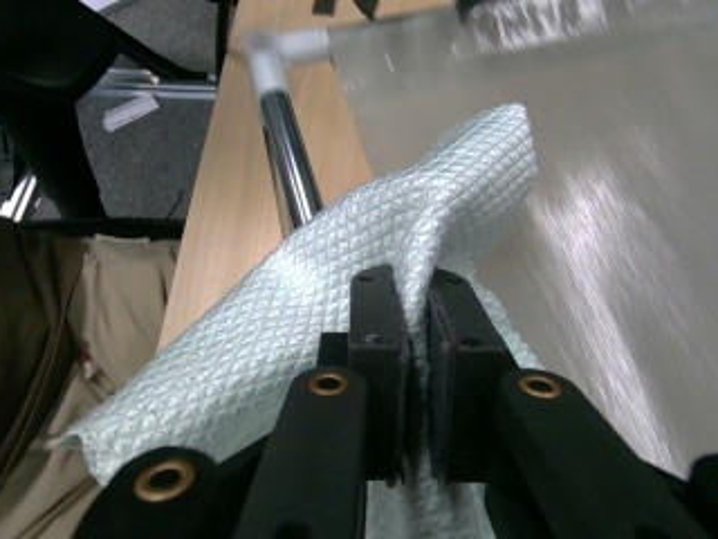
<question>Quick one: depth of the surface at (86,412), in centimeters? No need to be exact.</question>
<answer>Its depth is about 39 cm.</answer>
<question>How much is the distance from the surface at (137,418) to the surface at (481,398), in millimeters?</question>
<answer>I get 57 mm.</answer>
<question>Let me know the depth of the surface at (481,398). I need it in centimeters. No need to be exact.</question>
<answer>I'd say 7 cm.</answer>
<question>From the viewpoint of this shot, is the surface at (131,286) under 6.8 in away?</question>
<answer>no</answer>
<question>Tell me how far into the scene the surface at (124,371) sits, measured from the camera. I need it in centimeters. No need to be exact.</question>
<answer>Depth: 40 cm.</answer>
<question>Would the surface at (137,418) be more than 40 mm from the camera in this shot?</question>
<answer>yes</answer>
